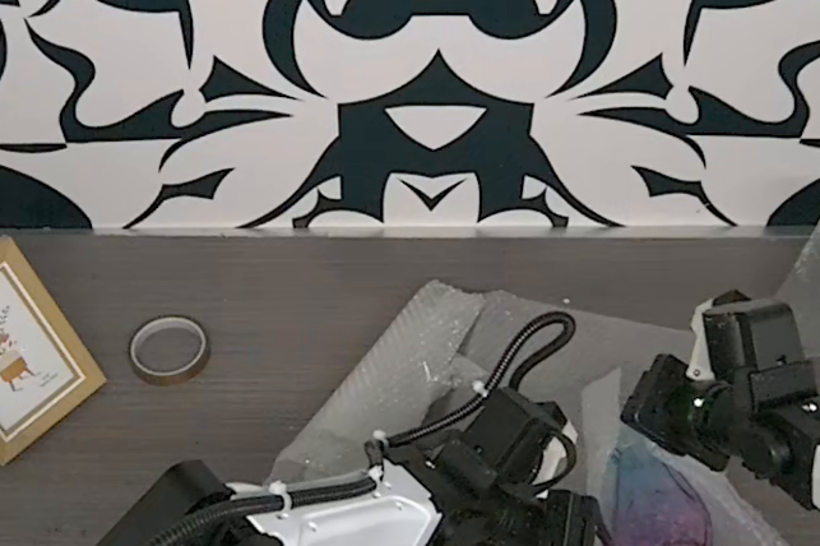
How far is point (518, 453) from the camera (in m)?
0.753
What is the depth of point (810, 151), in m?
1.186
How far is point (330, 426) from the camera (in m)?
0.946
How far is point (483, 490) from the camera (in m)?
0.739
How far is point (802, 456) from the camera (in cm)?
63.2
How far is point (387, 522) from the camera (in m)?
0.649
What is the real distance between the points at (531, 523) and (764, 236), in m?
0.655
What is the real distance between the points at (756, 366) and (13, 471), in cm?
73.5
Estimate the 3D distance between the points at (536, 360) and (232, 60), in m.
0.513
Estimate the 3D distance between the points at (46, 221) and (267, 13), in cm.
42.6
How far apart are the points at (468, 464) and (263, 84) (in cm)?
56.4
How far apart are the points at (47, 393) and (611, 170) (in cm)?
71.8
